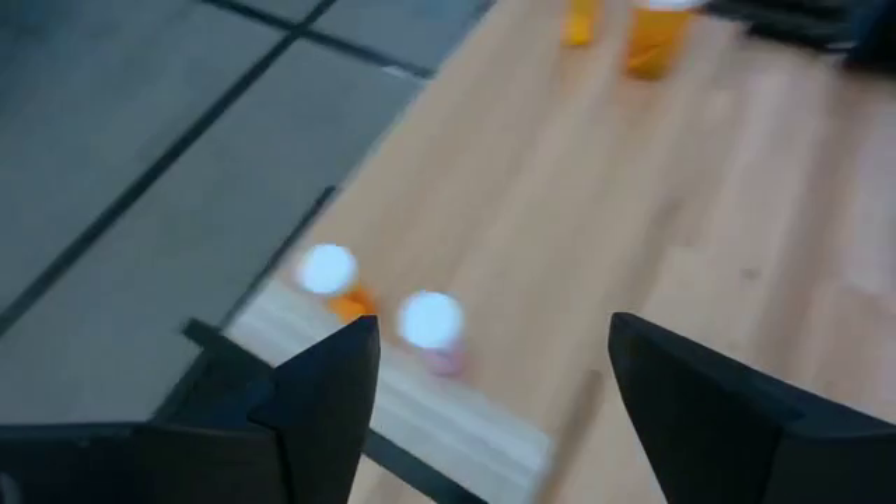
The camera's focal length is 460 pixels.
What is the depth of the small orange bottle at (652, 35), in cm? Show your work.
Actual size ≈ 3.9 cm
Edge pixels: (630, 32), (684, 41)
Size in pixels = sqrt((684 - 630)^2 + (41 - 32)^2) = 55 px
Depth = focal length * actual size / size in pixels = 460 * 3.9 / 55 = 32.6 cm
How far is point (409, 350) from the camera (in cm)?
25.8
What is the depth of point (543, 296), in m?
0.266
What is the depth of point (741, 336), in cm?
39.0
